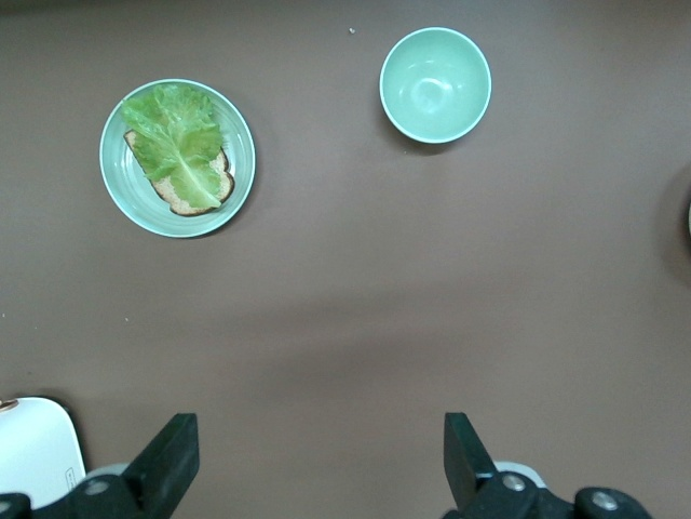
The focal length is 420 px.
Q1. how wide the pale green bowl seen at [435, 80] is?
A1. 134 millimeters

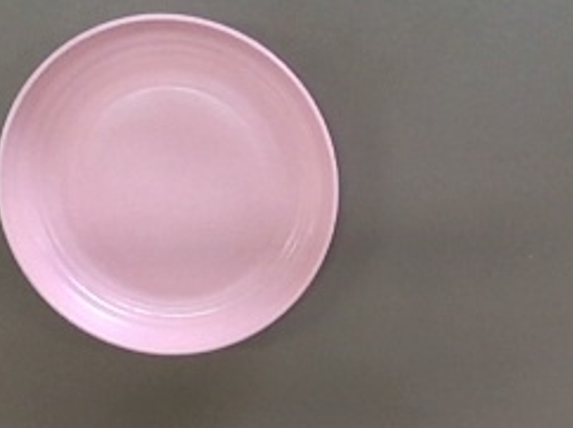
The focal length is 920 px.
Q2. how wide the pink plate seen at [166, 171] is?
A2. 199 millimeters

